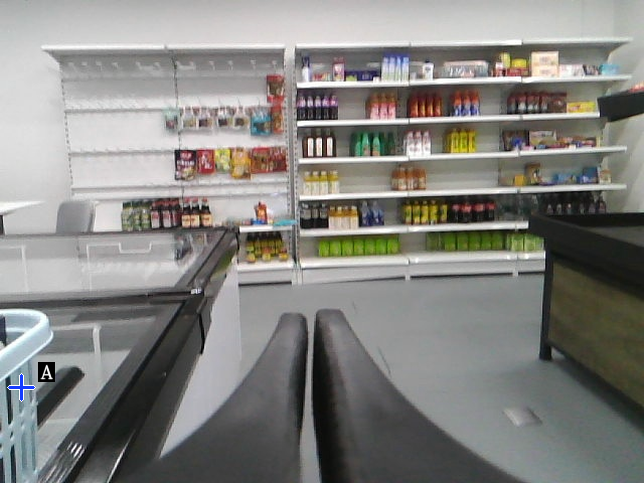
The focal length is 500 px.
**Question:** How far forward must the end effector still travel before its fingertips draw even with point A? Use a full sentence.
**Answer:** In the gripper's forward direction, the gap from the tips to point A measures 234 mm.

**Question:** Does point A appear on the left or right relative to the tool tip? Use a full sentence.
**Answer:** With the gripper as reference, point A sits to the left.

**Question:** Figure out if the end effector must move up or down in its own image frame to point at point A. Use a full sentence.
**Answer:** In the wrist camera frame, the gripper points at point A by going down.

